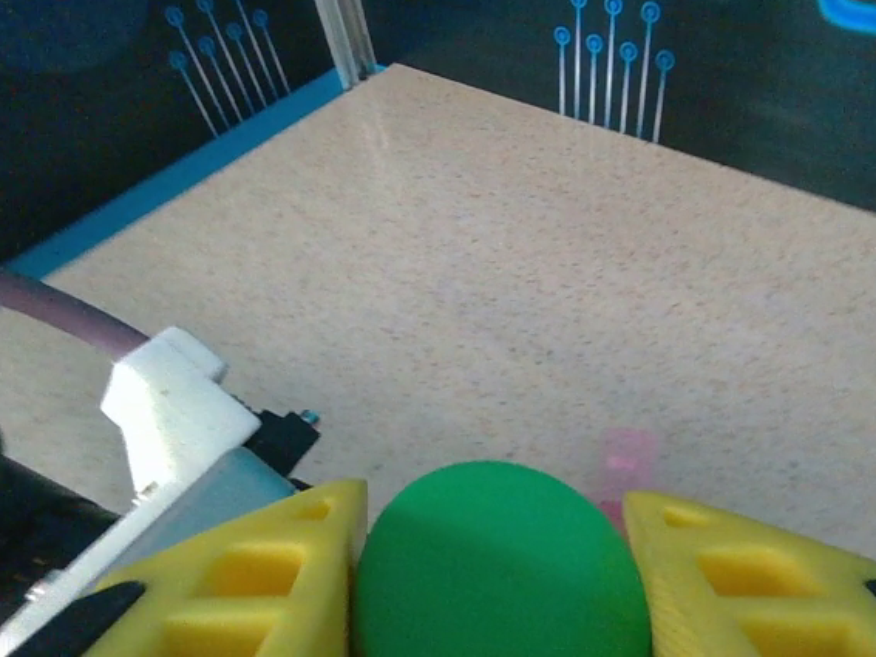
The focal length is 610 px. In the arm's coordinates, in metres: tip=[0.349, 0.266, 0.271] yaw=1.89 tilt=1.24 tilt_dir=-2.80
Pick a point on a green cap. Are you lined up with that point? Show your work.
Green cap: at (499, 557)
Where the gripper would land if it went straight down: below the picture
Offset right in the picture ≈ 0.002 m
Offset up in the picture ≈ -0.014 m (measured in the arm's xy plane; from this camera angle, the point appears above the landing spot)
Picture right, in the arm's axes = (cos(yaw), sin(yaw)) = (cos(1.89), sin(1.89)) = (-0.314, 0.949)
Picture up, in the arm's axes = (-sin(yaw), cos(yaw)) = (-0.949, -0.314)
Move = offset right · picture right + offset up · picture up = 0.002 · (-0.314, 0.949) + (-0.014) · (-0.949, -0.314) = (0.013, 0.006) m
New position = tip + move = (0.349, 0.266) + (0.013, 0.006) = (0.362, 0.272) m
Distance to move = √(0.013² + 0.006²) = 0.014 m
Lined up (within 0.02 m)? 0.014 < 0.02, so yes
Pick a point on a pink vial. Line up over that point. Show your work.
Pink vial: at (628, 459)
Where the gripper would land if it went straight down: below the picture
Offset right in the picture ≈ 0.057 m
Offset up in the picture ≈ 0.150 m
Picture right, in the arm's axes = (cos(yaw), sin(yaw)) = (cos(1.89), sin(1.89)) = (-0.314, 0.949)
Picture up, in the arm's axes = (-sin(yaw), cos(yaw)) = (-0.949, -0.314)
Move = offset right · picture right + offset up · picture up = 0.057 · (-0.314, 0.949) + 0.150 · (-0.949, -0.314) = (-0.160, 0.007) m
New position = tip + move = (0.349, 0.266) + (-0.160, 0.007) = (0.189, 0.273) m
Distance to move = √((-0.160)² + 0.007²) = 0.160 m
Already lined up (within 0.02 m)? 0.160 ≥ 0.02, so no
